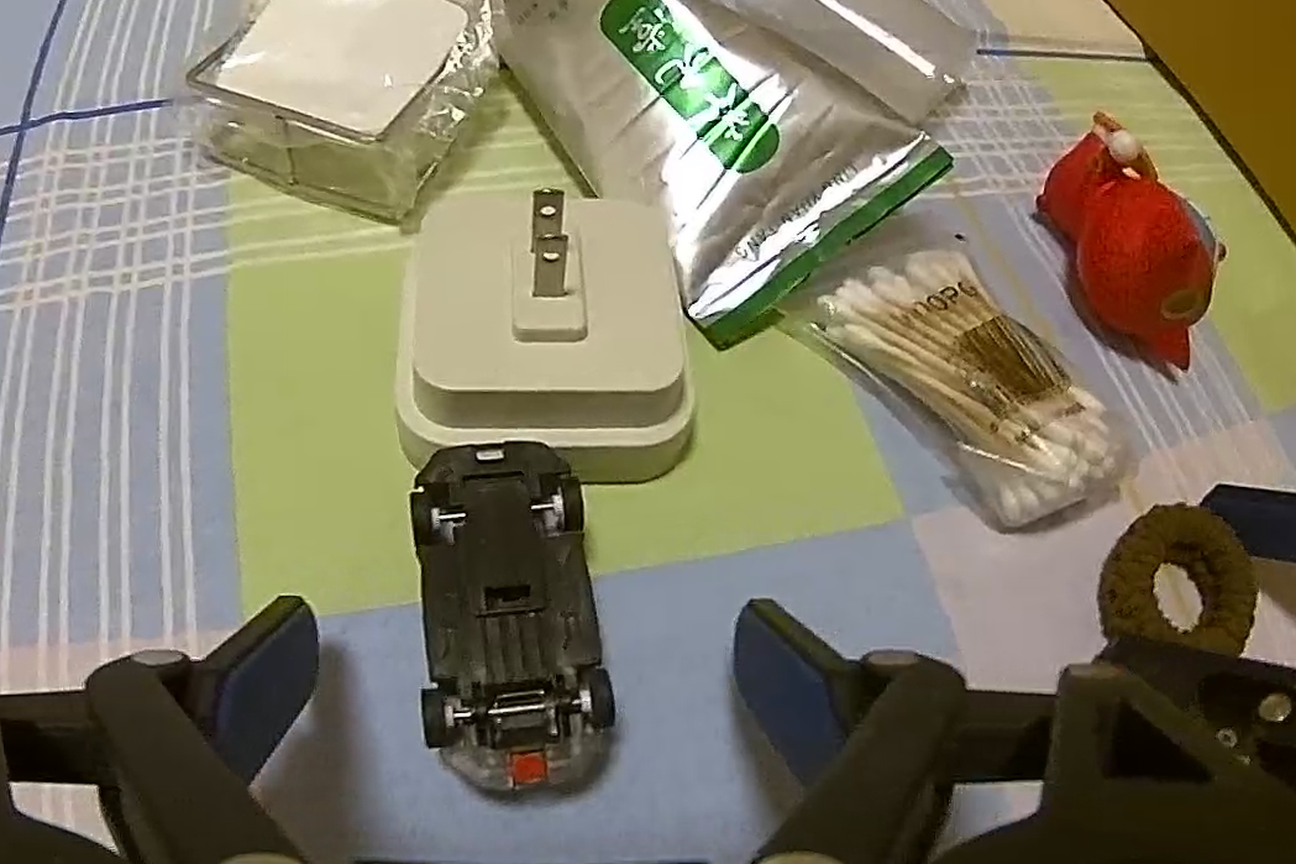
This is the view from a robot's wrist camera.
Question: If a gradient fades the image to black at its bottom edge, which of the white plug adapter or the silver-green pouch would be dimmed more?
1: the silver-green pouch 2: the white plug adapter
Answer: 2

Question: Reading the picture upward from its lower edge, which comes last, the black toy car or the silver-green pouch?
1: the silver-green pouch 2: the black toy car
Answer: 1

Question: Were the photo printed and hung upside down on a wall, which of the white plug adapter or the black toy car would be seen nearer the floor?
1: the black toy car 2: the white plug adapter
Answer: 2

